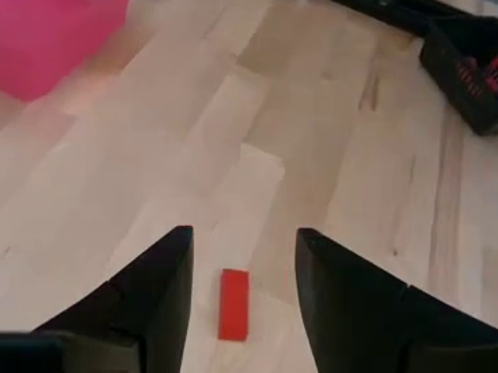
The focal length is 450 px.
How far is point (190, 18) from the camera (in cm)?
52.3
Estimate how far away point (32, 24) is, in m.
0.466
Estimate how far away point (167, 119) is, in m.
0.421
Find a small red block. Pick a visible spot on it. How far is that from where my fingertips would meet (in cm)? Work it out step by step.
Where the fingertips would meet: pixel (242, 246), depth ~ 11.0 cm
Small red block: pixel (234, 278), depth ~ 33.0 cm
Ahead = object depth - fingertip depth = 33.0 - 11.0 = 22.0 cm
Right of the fingertips ~ 1.5 cm
Down from the fingertips ~ 6.3 cm
Total distance = sqrt(ahead**2 + right**2 + down**2) = sqrt(22.0**2 + 1.5**2 + 6.3**2) = 22.9 cm
